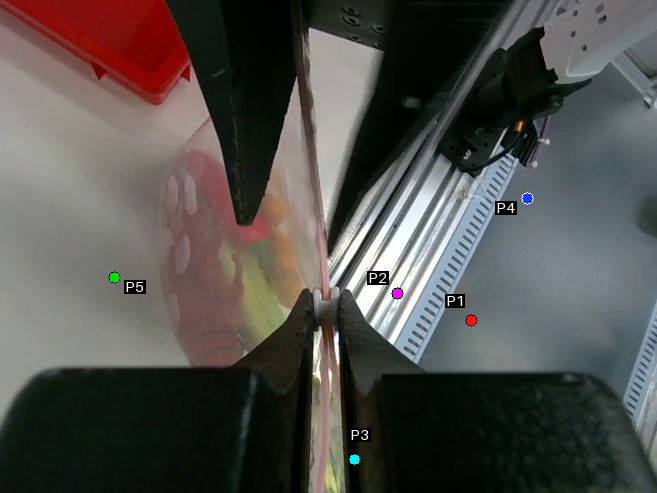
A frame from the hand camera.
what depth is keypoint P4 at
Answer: It's about 57.6 cm away.
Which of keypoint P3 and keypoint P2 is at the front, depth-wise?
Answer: keypoint P3
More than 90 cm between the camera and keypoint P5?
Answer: No.
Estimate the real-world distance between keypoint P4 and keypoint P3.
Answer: Roughly 59.5 cm in a straight line.
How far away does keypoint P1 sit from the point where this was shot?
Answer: 52.2 cm or so.
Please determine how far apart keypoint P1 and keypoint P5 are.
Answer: Close to 42.2 cm.
